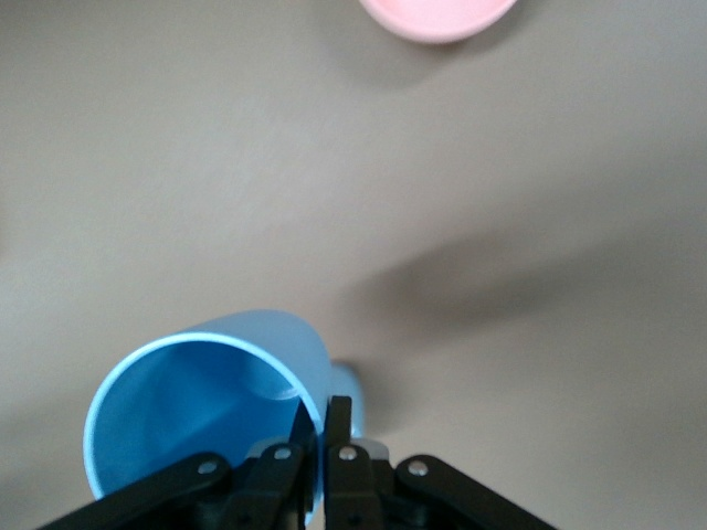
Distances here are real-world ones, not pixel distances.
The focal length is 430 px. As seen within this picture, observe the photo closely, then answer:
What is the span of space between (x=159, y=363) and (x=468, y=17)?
321 mm

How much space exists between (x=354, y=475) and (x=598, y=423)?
15.42 inches

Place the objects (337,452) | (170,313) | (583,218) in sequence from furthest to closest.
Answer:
(170,313)
(583,218)
(337,452)

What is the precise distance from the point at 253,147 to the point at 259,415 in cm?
25.2

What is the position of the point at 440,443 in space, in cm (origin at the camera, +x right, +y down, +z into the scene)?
(8.4, 17.8, 42.8)

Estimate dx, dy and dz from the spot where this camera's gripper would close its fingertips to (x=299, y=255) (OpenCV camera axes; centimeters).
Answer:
(-4.2, -7.0, 23.7)

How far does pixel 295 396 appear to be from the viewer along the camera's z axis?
0.761 ft

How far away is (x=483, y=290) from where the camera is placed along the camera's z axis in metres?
0.390

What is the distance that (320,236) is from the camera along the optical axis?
0.394 m

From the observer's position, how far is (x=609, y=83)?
0.342m

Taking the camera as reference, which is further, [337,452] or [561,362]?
[561,362]

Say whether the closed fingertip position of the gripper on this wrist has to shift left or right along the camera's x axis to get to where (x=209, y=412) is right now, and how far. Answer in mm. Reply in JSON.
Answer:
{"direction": "left", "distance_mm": 55}

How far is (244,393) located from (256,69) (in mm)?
280

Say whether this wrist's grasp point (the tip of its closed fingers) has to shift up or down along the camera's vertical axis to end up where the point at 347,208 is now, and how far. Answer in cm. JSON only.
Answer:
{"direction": "up", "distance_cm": 11.3}

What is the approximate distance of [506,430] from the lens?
418mm

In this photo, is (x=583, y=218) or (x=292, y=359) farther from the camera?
(x=583, y=218)

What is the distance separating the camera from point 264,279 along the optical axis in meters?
0.409

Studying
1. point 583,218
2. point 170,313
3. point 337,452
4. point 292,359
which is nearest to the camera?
point 337,452

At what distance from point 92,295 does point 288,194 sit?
232 millimetres

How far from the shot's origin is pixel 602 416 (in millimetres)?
405

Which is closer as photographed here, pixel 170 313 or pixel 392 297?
pixel 392 297

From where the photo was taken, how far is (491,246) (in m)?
0.380

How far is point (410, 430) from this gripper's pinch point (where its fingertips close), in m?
0.291

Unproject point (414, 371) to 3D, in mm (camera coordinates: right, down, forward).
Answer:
(57, 102, 414)

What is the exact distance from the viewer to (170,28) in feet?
1.207

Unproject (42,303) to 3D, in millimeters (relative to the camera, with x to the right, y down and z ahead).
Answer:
(-326, 38, 440)

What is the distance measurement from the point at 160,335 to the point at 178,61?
0.262 metres
